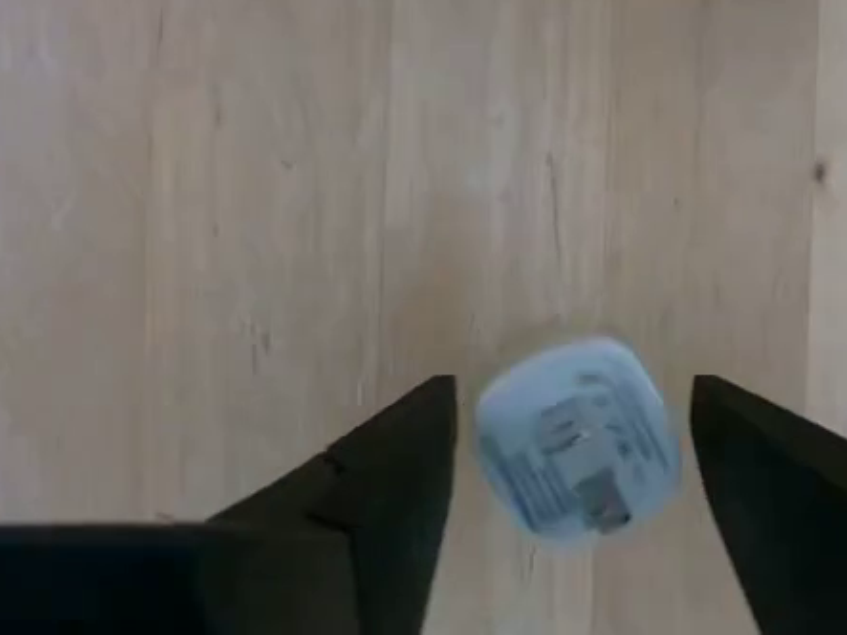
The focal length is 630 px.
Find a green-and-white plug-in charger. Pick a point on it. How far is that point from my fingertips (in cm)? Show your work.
Where the fingertips would meet: pixel (575, 398), depth ≈ 10.9 cm
Green-and-white plug-in charger: pixel (580, 446), depth ≈ 10.5 cm
Forward = object depth − fingertip depth = 10.5 − 10.9 = -0.4 cm
Right of the fingertips ≈ 0.0 cm
Down from the fingertips ≈ 0.8 cm
Straight-line distance = √(forward² + right² + down²) = √((-0.4)² + 0.0² + 0.8²) = 0.9 cm
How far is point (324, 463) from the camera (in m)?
0.072
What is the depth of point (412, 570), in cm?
7.9
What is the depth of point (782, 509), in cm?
7.7
